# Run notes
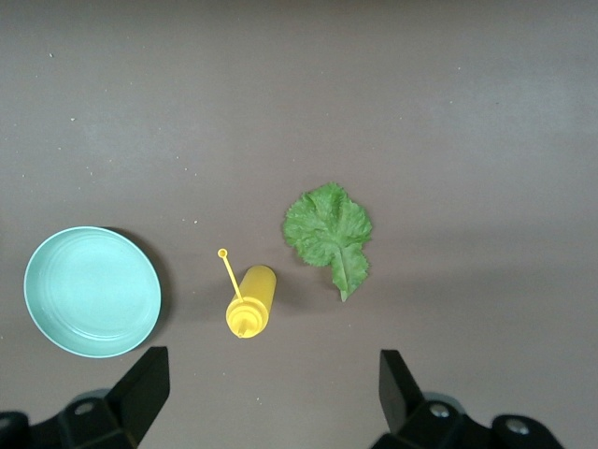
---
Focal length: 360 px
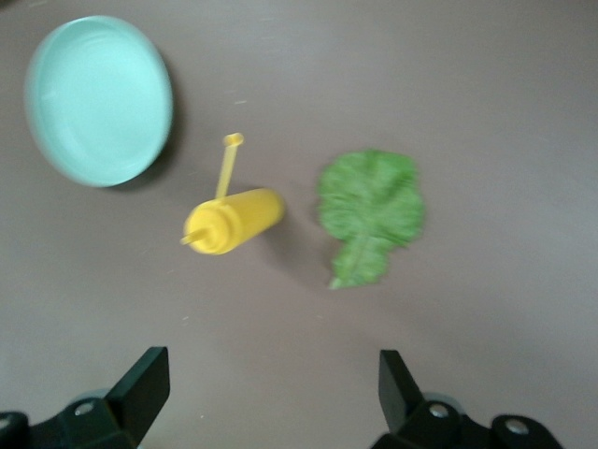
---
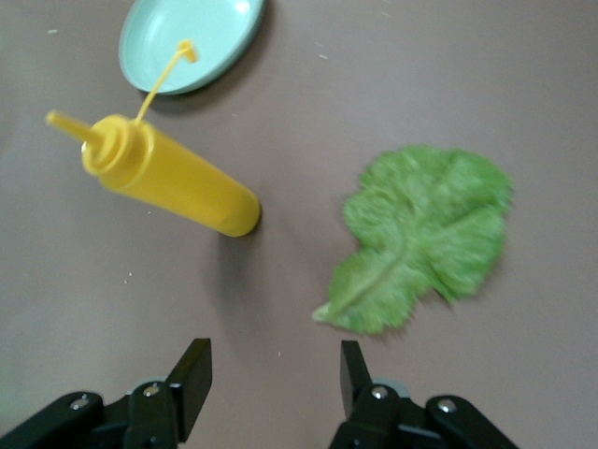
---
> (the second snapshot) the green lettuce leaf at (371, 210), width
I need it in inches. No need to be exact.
4
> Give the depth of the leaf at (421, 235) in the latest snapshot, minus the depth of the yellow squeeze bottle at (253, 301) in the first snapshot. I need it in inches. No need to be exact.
-6
